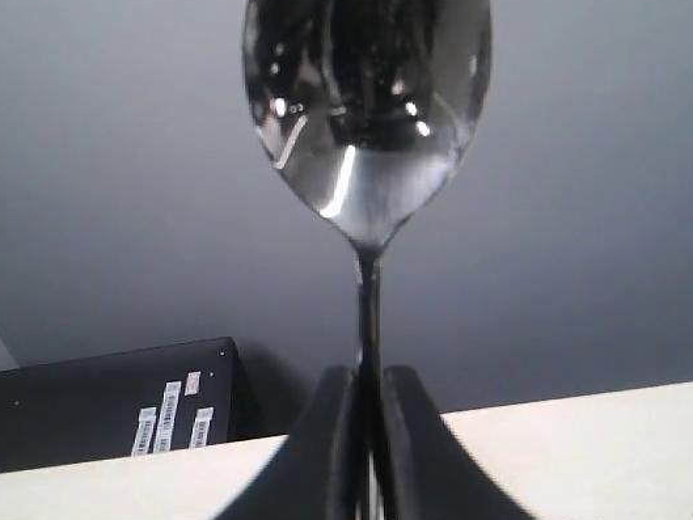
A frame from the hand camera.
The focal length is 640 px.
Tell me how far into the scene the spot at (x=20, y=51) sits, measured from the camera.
24.3 inches.
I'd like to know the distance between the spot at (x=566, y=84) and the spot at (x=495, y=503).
24.8 inches.
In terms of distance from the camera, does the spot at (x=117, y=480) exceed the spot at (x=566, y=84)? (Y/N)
N.
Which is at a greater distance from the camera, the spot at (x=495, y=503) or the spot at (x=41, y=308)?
The spot at (x=41, y=308).
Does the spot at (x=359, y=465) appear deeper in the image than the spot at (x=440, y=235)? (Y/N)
N.
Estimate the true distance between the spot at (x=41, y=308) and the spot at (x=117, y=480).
15.9 inches.
